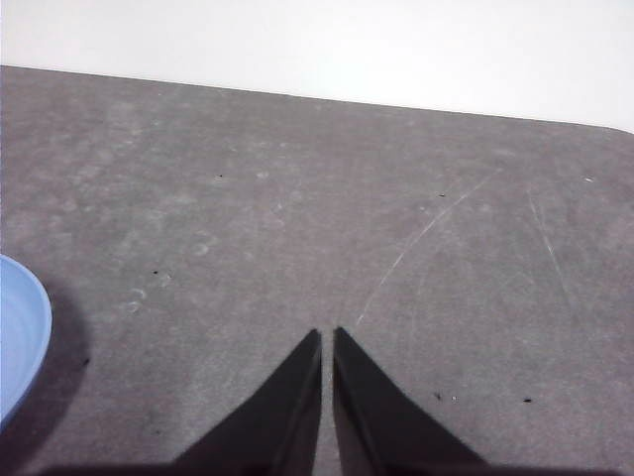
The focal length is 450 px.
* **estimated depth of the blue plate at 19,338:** 250 mm
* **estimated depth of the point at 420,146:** 574 mm
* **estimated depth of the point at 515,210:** 454 mm
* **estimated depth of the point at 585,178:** 543 mm
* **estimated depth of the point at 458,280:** 347 mm
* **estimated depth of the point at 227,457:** 68 mm
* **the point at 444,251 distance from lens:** 379 mm
